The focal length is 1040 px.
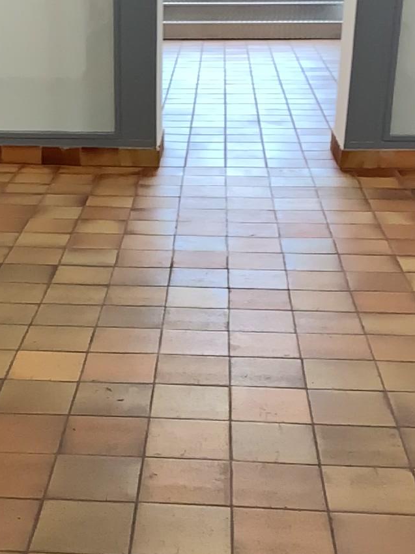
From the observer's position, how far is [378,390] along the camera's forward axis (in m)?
3.45

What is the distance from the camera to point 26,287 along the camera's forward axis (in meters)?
4.30

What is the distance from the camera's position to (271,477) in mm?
2879

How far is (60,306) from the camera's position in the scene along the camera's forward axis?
410cm

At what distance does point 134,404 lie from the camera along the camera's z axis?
3.29 metres

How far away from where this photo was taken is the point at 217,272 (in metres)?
4.54

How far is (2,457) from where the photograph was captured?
2932 millimetres

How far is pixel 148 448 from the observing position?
9.88ft
